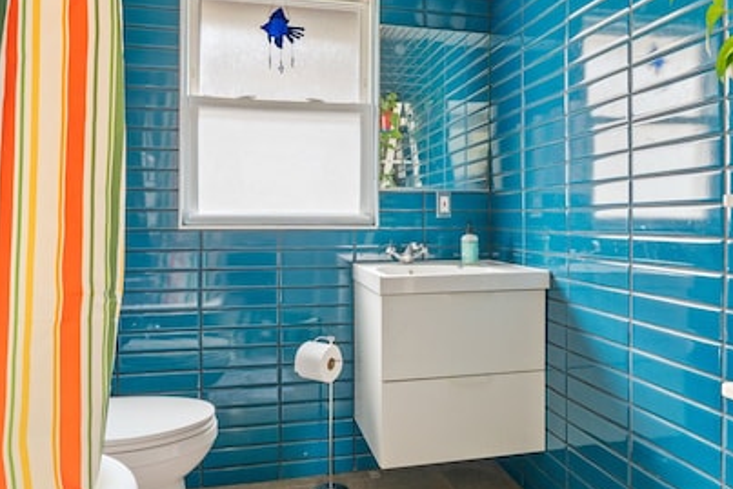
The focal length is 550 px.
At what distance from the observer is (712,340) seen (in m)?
1.23

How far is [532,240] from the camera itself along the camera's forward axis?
6.79ft

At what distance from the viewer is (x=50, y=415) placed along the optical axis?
28.2 inches

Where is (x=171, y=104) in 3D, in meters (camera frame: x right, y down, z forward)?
(-0.76, -0.55, 2.14)

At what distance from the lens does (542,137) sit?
196cm

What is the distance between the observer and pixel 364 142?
7.78ft

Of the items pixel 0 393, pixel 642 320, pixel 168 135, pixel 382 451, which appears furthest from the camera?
pixel 168 135

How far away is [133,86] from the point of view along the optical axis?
210cm

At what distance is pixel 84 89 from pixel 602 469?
1.68 m

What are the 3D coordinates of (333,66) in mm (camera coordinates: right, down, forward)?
(-139, -776, 2340)

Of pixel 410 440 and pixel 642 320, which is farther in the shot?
pixel 410 440

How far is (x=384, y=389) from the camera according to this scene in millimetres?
1771

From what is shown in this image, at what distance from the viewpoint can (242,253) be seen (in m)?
2.20

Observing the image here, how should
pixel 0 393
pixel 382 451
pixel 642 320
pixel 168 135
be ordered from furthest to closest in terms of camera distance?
pixel 168 135, pixel 382 451, pixel 642 320, pixel 0 393

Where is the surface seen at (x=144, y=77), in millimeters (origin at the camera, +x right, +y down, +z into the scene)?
(-856, -651, 2108)

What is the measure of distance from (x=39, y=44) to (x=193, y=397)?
1.73 meters

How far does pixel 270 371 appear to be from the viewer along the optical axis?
2234 mm

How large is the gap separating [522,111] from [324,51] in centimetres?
88

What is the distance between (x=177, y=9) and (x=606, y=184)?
1.72m

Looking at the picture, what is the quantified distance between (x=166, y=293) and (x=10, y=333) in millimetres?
1522

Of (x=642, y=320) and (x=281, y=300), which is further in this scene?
(x=281, y=300)

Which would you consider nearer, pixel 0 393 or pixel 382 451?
pixel 0 393

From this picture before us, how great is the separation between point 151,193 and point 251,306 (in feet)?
1.92
